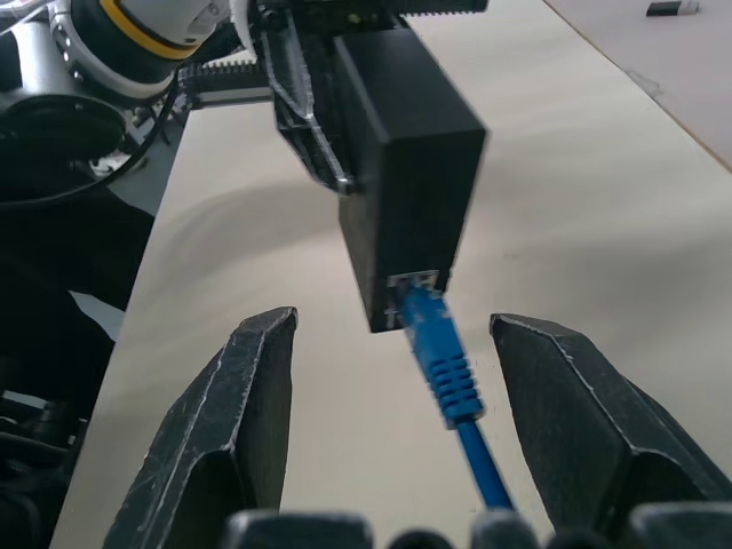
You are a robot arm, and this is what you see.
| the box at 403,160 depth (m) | 0.092 |
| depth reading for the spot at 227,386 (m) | 0.067 |
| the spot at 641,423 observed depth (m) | 0.062 |
